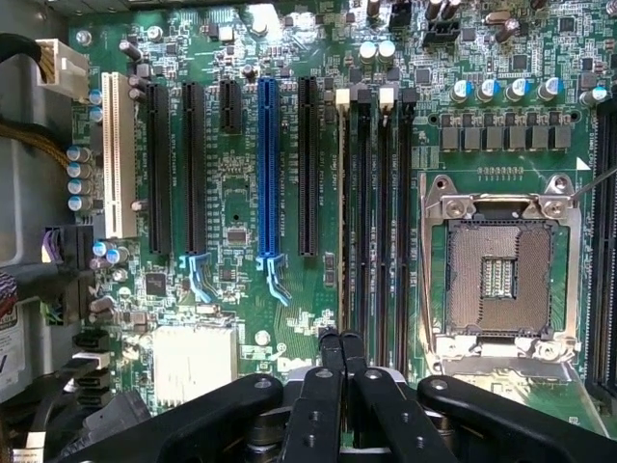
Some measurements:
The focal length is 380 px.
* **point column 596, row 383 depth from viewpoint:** 184 mm
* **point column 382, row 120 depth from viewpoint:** 186 mm
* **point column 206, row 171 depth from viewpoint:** 205 mm
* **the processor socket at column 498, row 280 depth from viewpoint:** 190 mm
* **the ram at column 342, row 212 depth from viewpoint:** 195 mm
